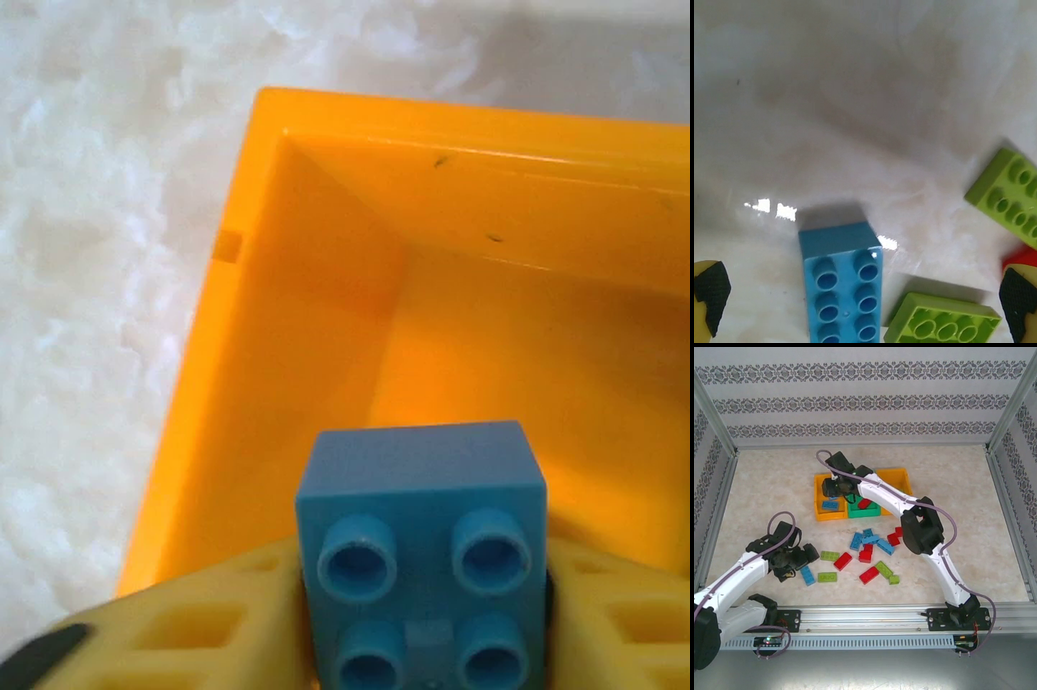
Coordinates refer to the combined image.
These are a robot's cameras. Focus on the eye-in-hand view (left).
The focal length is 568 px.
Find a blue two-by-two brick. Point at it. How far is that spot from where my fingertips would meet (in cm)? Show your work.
Where the fingertips would meet: pixel (429, 564), depth ≈ 9.3 cm
Blue two-by-two brick: pixel (419, 491), depth ≈ 7.1 cm
Forward = object depth - fingertip depth = 7.1 - 9.3 = -2.2 cm
Right of the fingertips ≈ -0.1 cm
Down from the fingertips ≈ -1.8 cm
Straight-line distance = sqrt(forward^2 + right^2 + down^2) = sqrt((-2.2)^2 + (-0.1)^2 + (-1.8)^2) = 2.8 cm
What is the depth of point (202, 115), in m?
0.225
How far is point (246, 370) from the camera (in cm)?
12.1
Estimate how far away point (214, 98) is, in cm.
22.4
